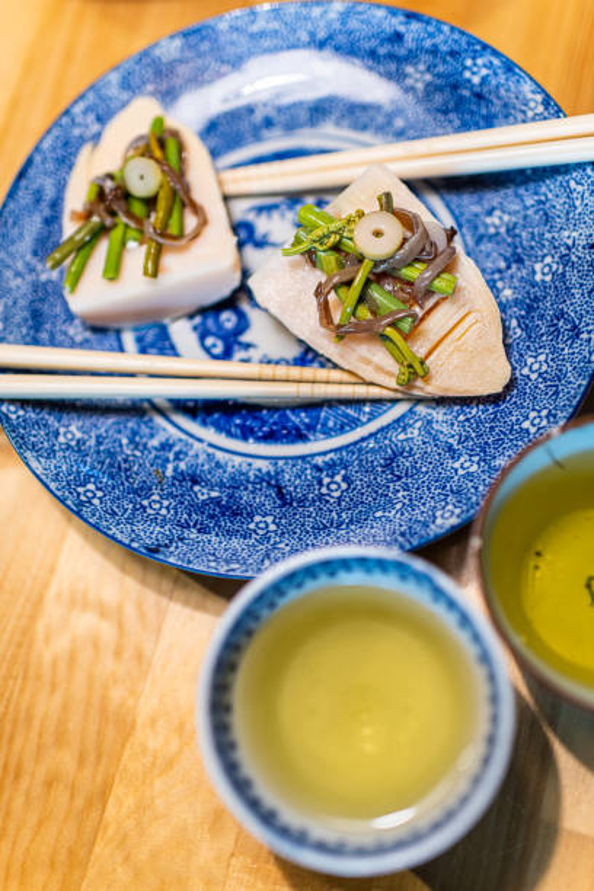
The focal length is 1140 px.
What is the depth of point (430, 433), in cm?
34.8
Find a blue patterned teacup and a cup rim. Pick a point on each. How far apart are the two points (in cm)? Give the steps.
Blue patterned teacup: pixel (342, 833), depth ≈ 28.0 cm
Cup rim: pixel (463, 808), depth ≈ 27.2 cm
Offset in the image plane ≈ 3.0 cm
Depth offset = 28.0 - 27.2 = 0.8 cm
Straight-line distance = √(offset in the image plane² + depth offset²) = √(3.0² + 0.8²) = 3.1 cm
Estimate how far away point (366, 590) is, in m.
0.296
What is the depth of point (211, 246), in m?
0.373
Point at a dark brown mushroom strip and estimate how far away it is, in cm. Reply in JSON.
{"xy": [355, 322], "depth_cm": 35.2}
